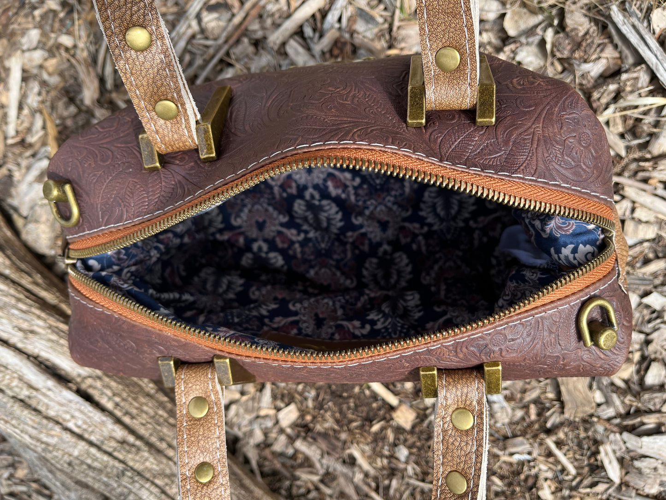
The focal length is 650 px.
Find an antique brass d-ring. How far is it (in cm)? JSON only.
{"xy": [62, 197], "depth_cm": 25.9}
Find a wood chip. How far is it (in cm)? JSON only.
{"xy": [13, 92], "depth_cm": 33.4}
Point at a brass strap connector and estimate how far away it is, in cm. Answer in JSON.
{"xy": [203, 131], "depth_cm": 24.7}
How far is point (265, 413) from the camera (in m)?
0.348
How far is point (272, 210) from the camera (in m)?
0.338
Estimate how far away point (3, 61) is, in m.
0.331
